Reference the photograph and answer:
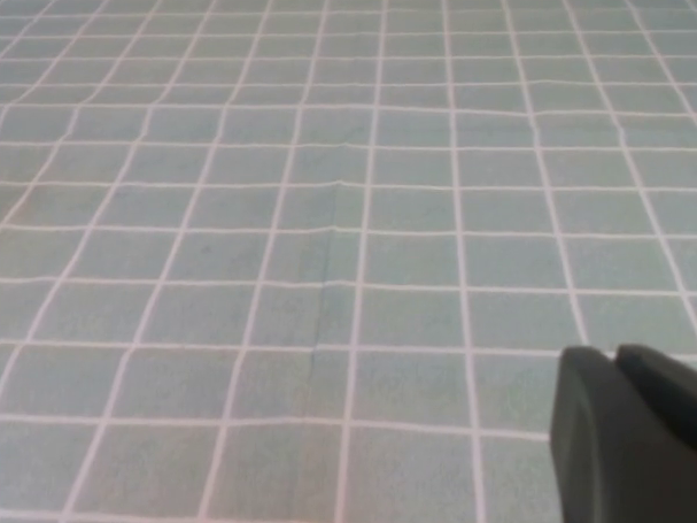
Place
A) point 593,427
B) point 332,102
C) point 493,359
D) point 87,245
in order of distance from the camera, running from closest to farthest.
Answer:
point 593,427 → point 493,359 → point 87,245 → point 332,102

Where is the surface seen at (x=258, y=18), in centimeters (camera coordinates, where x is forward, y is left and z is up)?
(65.7, 8.3, 22.6)

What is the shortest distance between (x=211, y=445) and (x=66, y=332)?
0.107 metres

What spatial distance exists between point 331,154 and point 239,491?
0.254 metres

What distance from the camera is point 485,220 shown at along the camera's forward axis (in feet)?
1.315

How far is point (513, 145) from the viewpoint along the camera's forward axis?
1.521 ft

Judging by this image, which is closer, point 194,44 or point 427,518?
point 427,518

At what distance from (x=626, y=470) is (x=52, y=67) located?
0.615 m

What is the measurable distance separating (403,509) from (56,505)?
13.4 cm

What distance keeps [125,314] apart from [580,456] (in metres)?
0.303

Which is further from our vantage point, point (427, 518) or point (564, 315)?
point (564, 315)

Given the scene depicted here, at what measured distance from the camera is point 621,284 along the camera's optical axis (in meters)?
0.354

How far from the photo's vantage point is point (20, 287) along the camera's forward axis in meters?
0.371

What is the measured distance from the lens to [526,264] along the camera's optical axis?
0.369 metres

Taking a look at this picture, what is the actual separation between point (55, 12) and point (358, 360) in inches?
21.72

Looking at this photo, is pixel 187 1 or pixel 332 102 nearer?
pixel 332 102

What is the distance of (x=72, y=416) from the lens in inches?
11.92

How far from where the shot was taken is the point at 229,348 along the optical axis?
33.0 cm

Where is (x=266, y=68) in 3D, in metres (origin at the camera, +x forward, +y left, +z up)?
(0.573, 0.067, 0.158)

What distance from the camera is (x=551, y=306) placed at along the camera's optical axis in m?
0.344

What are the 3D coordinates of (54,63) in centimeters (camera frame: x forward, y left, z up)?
(59.5, 24.8, 16.7)

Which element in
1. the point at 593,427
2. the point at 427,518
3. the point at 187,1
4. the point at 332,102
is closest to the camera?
the point at 593,427

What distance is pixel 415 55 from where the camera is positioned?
58.2 cm
